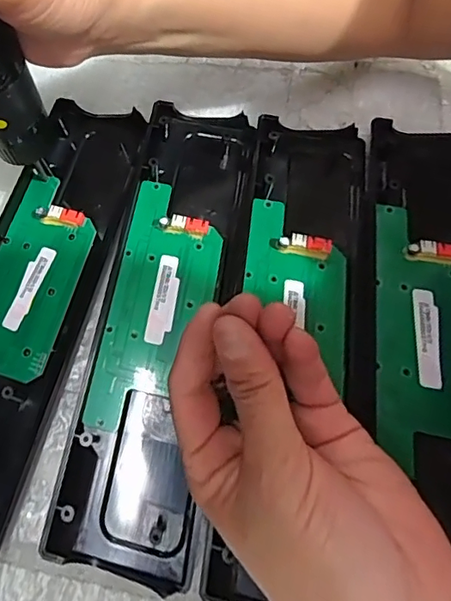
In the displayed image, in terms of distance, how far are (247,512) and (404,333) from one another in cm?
14.3

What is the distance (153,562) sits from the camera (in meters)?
0.268

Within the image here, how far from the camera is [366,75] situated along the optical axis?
1.123ft

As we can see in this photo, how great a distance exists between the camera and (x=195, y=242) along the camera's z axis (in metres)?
0.294

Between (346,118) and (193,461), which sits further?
(346,118)

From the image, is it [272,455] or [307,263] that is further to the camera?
[307,263]

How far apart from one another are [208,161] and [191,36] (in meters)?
0.104

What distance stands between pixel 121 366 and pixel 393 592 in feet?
0.476

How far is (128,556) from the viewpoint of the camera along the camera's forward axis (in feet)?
0.874

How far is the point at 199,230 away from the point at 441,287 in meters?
0.132

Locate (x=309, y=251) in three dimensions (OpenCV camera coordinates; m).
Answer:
(0.045, -0.032, 0.297)

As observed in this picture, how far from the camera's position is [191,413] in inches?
8.50

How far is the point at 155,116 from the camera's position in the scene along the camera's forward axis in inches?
12.07

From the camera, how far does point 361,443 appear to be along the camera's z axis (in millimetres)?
226

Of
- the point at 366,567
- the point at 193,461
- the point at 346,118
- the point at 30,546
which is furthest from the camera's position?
the point at 346,118

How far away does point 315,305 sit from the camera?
295 mm

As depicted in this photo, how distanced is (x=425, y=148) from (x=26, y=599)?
0.323 metres

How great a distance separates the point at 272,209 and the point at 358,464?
0.142 meters

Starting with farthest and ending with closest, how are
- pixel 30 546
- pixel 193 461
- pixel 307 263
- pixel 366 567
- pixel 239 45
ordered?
pixel 307 263, pixel 30 546, pixel 239 45, pixel 193 461, pixel 366 567

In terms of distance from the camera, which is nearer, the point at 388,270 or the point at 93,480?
the point at 93,480

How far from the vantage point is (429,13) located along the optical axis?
0.851 ft

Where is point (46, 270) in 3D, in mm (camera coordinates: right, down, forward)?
(-103, -19, 281)

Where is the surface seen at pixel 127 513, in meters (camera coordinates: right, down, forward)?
(-0.050, 0.096, 0.271)
